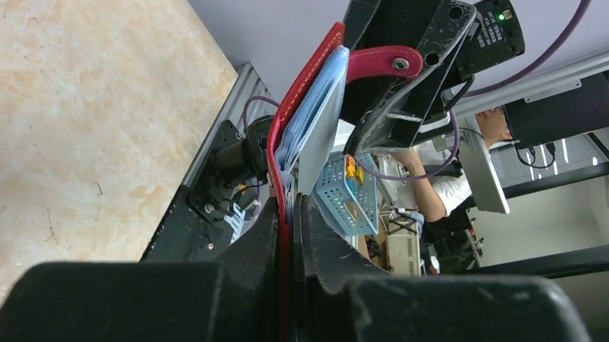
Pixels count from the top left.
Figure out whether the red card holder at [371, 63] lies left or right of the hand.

right

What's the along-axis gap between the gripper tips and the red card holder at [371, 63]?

9.2 centimeters in the pointing direction.

